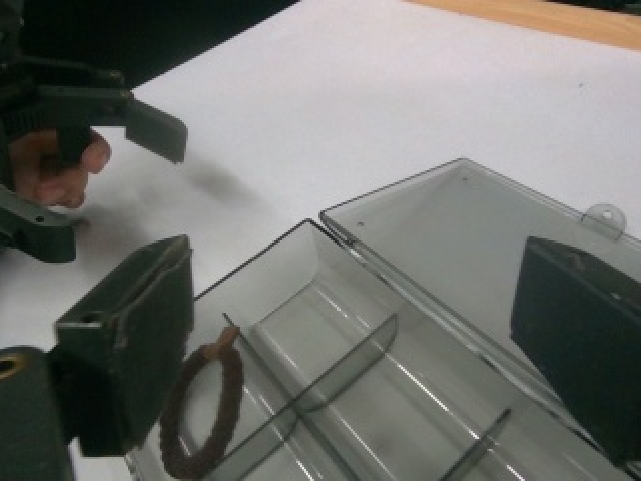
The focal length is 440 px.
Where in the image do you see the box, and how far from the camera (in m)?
(327,321), 0.230 m

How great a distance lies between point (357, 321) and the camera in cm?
22.7

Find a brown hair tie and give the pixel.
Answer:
[201, 411]

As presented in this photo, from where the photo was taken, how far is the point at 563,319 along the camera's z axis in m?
0.084

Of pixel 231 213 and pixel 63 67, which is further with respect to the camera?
pixel 231 213

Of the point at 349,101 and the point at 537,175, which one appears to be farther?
the point at 349,101

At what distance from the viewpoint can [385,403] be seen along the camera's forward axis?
0.196 meters

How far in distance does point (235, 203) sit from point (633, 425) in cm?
26.7

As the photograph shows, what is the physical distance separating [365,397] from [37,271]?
0.246 metres

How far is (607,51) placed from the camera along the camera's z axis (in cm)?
35.0

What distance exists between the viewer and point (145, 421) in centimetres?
7.0

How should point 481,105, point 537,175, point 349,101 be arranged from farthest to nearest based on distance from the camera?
point 349,101, point 481,105, point 537,175

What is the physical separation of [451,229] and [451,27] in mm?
265

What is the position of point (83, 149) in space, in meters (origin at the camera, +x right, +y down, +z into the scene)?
(-0.145, -0.056, 0.261)

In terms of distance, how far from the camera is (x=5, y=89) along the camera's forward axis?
0.207 metres

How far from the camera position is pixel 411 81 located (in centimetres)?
37.2

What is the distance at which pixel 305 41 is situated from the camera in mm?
460

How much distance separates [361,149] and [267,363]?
6.89 inches

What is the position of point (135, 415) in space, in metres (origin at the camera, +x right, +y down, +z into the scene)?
(-0.029, 0.027, 0.067)
